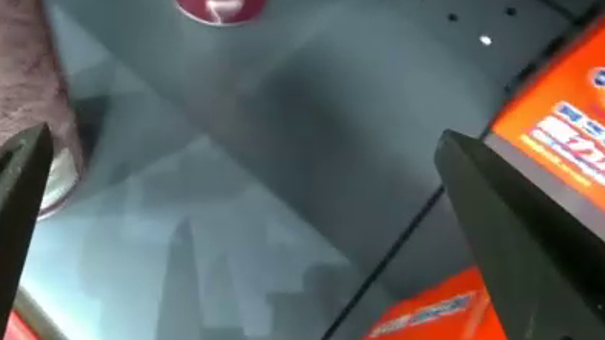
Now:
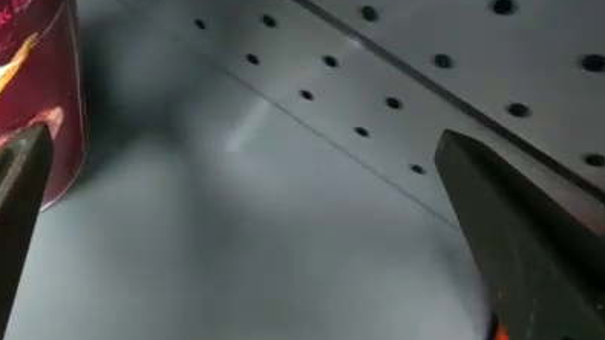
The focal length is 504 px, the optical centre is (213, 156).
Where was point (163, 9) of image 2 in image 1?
out of view
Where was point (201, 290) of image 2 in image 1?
[324, 72]
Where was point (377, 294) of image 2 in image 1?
[430, 94]
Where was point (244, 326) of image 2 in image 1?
[347, 93]
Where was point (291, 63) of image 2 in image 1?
out of view
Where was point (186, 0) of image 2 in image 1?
out of view
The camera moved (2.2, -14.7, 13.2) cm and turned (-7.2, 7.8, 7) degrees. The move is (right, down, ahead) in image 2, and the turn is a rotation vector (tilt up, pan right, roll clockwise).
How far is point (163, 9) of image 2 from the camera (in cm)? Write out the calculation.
In image 1: out of view, so can't triangulate
Depth ≈ 20.7 cm
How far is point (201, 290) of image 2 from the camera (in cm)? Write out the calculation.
In image 1: (324, 72)
Lens distortion: small
Without the rotation = (324, 72) rotated by (7.2, -7.8, -7) degrees = (241, -2)
Disparity in y = -2 − 290 = -292 px
Pixels from centre = -2 − 156 = -158 px
Depth = (focal length × move down − pixels from centre × move ahead) ÷ disparity = (504 × (-14.7) − (-158) × 13.2) ÷ (-292) = (-7408.8 − (-2085.6)) ÷ (-292) = -5323.2 ÷ (-292) = 18.2 cm
